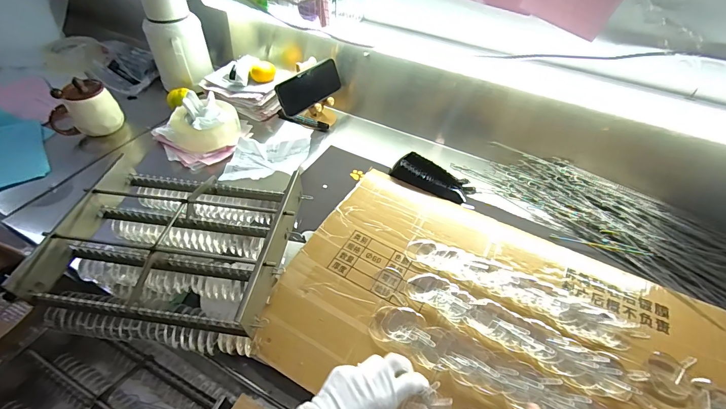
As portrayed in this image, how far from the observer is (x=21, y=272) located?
1.489 feet

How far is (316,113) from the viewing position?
33.89 inches

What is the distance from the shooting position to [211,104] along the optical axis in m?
0.789

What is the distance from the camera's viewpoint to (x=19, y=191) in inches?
27.75

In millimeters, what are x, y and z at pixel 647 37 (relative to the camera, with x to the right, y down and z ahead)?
(438, -257, 542)

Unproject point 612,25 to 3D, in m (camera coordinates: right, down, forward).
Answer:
(0.392, -0.281, 0.554)

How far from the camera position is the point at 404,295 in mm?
541

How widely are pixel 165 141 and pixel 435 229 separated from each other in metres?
0.619

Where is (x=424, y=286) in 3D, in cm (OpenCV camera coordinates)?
(9.6, 12.7, 54.8)

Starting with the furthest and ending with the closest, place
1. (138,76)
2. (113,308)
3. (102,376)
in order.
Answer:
(138,76) → (102,376) → (113,308)

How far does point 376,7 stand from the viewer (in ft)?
2.378

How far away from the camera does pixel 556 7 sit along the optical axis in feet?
1.779

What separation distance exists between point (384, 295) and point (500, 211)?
0.984ft

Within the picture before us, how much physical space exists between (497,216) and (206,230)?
1.688 feet

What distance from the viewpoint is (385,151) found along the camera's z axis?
31.86 inches

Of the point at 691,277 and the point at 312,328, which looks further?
the point at 691,277

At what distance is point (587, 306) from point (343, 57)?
680 millimetres

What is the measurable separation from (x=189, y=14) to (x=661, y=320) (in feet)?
3.663

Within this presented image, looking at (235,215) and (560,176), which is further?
(560,176)

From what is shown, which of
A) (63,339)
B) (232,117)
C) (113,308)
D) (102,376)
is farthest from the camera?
(232,117)

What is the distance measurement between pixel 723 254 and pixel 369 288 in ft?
1.997

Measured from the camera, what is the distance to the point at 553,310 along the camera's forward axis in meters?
0.527
